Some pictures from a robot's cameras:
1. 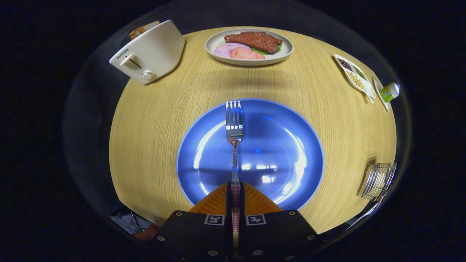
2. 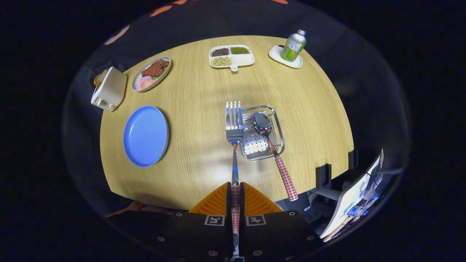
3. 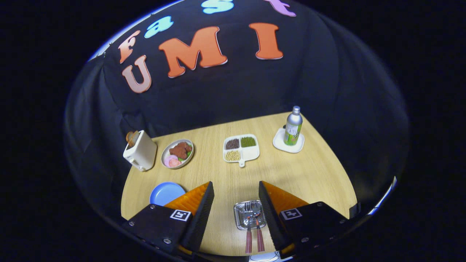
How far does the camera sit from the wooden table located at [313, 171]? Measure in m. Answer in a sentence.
The image puts the wooden table located at [313, 171] at a depth of 0.357 meters.
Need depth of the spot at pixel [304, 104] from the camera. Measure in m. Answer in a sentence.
The distance from the camera to the spot at pixel [304, 104] is 0.700 meters.
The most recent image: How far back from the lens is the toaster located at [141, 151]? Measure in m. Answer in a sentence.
Along the camera's viewing axis, the toaster located at [141, 151] is 0.468 meters out.
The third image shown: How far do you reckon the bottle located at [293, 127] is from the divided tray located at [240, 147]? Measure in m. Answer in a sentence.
Between the bottle located at [293, 127] and the divided tray located at [240, 147], the distance is 0.246 meters.
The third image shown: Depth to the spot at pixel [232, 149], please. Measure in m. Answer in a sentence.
As far as I can tell, the spot at pixel [232, 149] is 0.531 meters from the camera.
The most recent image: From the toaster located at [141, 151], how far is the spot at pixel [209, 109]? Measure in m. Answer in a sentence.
The estimated distance from the spot at pixel [209, 109] to the toaster located at [141, 151] is 0.525 meters.
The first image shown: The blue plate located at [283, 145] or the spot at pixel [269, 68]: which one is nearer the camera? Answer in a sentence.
Looking at the blue plate located at [283, 145] and the spot at pixel [269, 68], what sits nearer the lens is the blue plate located at [283, 145].
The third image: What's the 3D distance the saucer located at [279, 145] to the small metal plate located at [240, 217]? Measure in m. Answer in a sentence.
The distance separating the saucer located at [279, 145] and the small metal plate located at [240, 217] is roughly 0.375 meters.
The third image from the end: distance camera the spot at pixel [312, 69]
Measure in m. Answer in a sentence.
From where the picture was taken, the spot at pixel [312, 69] is about 0.186 meters away.
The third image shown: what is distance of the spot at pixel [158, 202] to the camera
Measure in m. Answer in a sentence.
The distance between the lens and the spot at pixel [158, 202] is 0.349 meters.
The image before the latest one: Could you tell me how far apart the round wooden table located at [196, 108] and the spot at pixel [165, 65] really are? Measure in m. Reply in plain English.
Straight-line distance, the round wooden table located at [196, 108] to the spot at pixel [165, 65]: 0.294 meters.
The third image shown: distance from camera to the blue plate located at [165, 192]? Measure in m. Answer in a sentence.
The blue plate located at [165, 192] appears at a camera distance of 0.389 meters.
